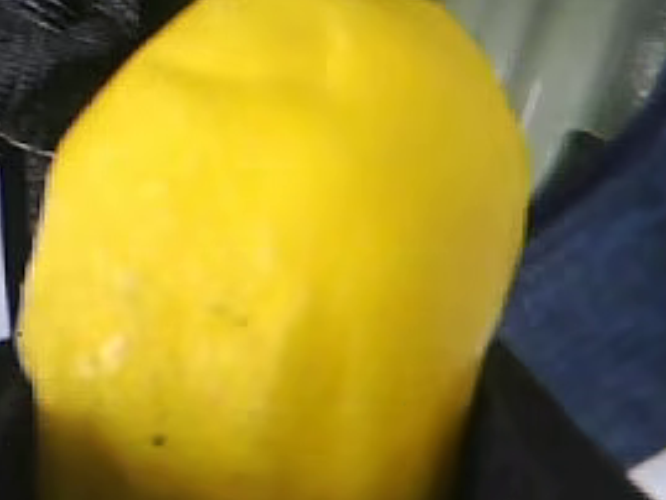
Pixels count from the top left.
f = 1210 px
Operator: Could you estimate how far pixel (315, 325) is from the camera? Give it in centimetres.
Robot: 9.9
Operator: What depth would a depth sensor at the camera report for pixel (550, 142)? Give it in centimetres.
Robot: 23.6
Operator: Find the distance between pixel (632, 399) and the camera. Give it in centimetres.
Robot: 19.6
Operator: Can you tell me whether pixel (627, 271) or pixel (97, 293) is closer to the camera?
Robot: pixel (97, 293)
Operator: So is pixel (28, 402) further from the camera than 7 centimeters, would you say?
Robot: Yes
